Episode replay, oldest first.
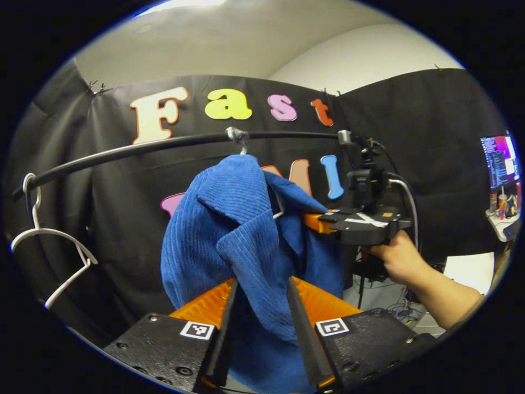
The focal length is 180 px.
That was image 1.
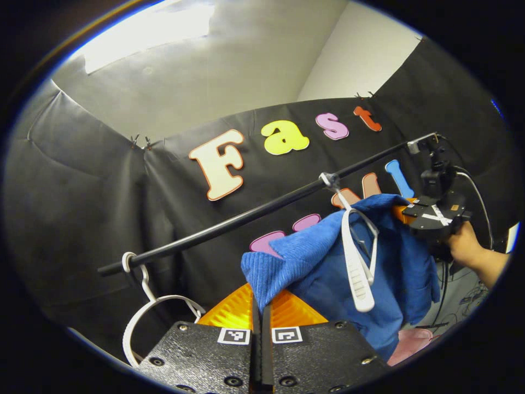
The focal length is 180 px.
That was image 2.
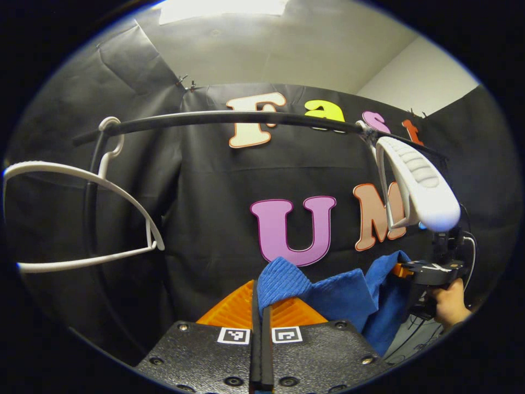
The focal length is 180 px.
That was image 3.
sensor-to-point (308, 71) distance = 54.3 in
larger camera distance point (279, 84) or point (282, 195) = point (279, 84)
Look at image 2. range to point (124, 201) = 17.5 in
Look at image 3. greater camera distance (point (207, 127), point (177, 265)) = point (207, 127)
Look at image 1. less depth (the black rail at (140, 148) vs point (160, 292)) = the black rail at (140, 148)
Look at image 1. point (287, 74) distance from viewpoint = 64.9 in
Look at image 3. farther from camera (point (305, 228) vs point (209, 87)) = point (209, 87)
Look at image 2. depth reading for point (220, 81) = 52.1 in
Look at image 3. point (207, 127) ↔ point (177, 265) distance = 23.7 in
